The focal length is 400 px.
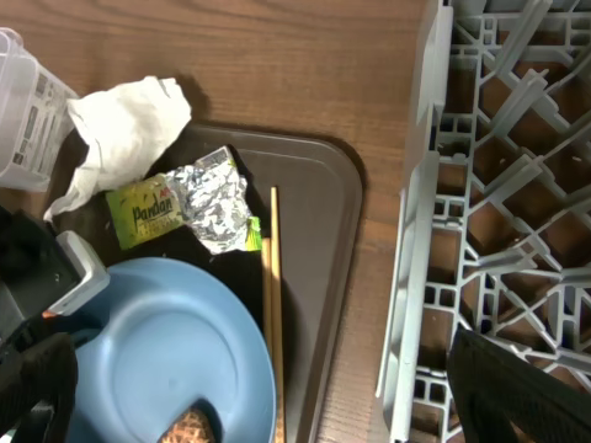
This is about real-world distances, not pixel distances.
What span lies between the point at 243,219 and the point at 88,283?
0.413ft

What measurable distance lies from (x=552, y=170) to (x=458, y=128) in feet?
0.242

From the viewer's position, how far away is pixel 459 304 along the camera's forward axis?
0.301 metres

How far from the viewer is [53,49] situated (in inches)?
17.01

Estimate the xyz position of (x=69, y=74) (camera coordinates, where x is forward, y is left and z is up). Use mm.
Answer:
(421, 251, 163)

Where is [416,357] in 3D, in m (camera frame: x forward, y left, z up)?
(0.217, -0.064, -0.072)

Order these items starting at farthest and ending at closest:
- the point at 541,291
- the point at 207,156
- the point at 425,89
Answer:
the point at 207,156 → the point at 541,291 → the point at 425,89

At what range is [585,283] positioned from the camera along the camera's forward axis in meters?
0.283

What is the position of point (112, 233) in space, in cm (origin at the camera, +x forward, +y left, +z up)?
(37.1, 17.6, -1.1)

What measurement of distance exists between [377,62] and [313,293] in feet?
0.696

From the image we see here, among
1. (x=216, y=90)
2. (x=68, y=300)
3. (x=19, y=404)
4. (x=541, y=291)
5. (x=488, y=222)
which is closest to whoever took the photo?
(x=19, y=404)

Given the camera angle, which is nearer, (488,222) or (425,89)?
(425,89)

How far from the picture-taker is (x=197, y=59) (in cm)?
39.6

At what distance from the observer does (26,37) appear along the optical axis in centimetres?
44.3

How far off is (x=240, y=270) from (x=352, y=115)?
0.168m

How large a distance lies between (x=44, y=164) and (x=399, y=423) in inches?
14.71

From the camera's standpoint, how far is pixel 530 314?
287mm

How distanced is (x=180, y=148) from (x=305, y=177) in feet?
0.413

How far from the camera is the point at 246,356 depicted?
1.015 ft

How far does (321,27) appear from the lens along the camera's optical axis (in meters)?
0.378

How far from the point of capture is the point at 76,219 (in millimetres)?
380

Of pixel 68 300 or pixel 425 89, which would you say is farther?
pixel 425 89

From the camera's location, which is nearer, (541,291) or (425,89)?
(425,89)
